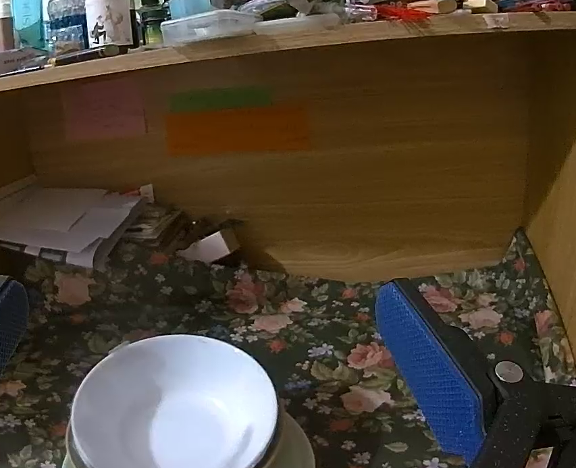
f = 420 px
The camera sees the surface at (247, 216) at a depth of 0.605 m.
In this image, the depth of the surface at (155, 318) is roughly 0.538 m.
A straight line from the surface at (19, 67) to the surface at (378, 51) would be 0.444 m long.
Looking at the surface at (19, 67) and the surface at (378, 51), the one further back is the surface at (378, 51).
